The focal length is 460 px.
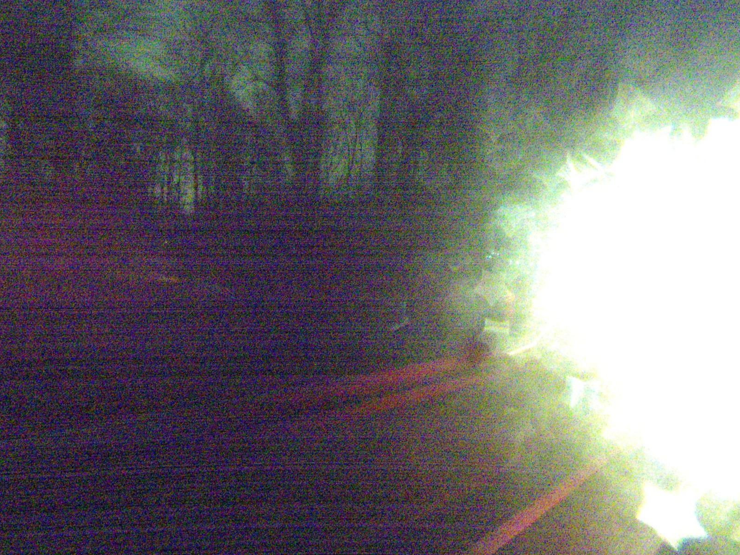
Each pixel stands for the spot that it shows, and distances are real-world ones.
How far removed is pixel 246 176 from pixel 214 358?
49.6 ft

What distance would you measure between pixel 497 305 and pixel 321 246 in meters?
4.67

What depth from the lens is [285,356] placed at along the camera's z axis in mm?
16790

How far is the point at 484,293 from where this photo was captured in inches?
459

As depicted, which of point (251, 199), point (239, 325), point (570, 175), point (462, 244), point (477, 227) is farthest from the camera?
point (570, 175)

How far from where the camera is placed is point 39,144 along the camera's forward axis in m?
7.35

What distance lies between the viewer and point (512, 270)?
40.5 ft

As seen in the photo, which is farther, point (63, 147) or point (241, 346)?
point (241, 346)

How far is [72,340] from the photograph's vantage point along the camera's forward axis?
7.98 m

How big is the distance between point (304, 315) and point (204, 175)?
2963cm

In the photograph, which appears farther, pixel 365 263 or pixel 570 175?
pixel 570 175

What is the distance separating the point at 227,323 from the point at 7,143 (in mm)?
17311

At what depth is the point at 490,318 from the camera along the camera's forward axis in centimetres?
1082

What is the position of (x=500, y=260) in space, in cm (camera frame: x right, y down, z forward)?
(346, -43, 1241)

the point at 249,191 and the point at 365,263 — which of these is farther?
the point at 249,191

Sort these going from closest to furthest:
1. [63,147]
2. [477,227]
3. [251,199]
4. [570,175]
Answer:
[63,147] → [477,227] → [251,199] → [570,175]

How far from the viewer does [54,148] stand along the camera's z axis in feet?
27.0

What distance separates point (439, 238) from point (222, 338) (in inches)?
447

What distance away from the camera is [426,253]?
10.4 m

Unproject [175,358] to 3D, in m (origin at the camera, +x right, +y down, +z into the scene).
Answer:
(-6.05, 2.41, 13.97)

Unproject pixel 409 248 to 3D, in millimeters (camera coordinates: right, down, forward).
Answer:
(902, -661, 10782)

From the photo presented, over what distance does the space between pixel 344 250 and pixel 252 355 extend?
927 centimetres

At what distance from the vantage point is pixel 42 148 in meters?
7.80
